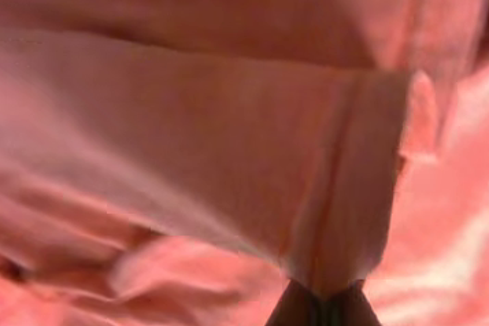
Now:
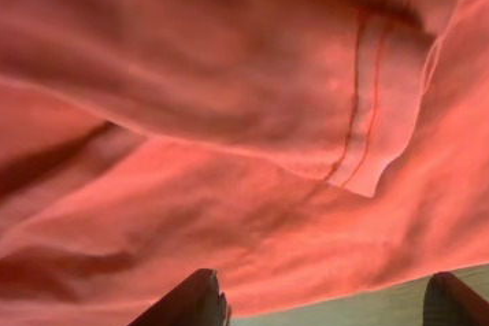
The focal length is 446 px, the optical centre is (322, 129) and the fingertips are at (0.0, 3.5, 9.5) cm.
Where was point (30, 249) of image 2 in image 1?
[166, 284]
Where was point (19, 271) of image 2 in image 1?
[158, 301]
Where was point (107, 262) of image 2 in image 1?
[222, 297]
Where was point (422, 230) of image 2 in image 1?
out of view
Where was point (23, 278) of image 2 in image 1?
[161, 307]
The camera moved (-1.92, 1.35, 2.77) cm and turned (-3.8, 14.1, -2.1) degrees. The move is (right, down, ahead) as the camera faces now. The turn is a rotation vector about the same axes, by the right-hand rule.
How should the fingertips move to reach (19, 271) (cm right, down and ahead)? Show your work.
In image 1: (158, 301)
Lens distortion: small
Without the rotation = (158, 301) rotated by (3.8, -14.1, 2.1) degrees = (17, 279)
Shift in y = 279 - 271 = 8 px, too small to triangulate
Depth ~ 22.3 cm
Right of the camera ~ -15.3 cm
Down from the camera ~ 7.2 cm
Offset = (right, down, depth) - fingertips = (-15.3, 7.2, 22.3) - (0.0, 3.5, 9.5) = (-15.3, 3.7, 12.8) cm
Between the fingers? no
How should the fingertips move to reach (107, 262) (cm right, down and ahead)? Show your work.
In image 1: (222, 297)
Lens distortion: small, but the shift is too small to rely on once the turn is undone
Depth ~ 21.2 cm
Right of the camera = (x - centre x) * depth / focal length = (107 - 322) * 21.2 / 446 = -10.2 cm
Down from the camera = (y - centre y) * depth / focal length = (262 - 129) * 21.2 / 446 = 6.3 cm
Offset = (right, down, depth) - fingertips = (-10.2, 6.3, 21.2) - (0.0, 3.5, 9.5) = (-10.2, 2.8, 11.7) cm
Between the fingers? no
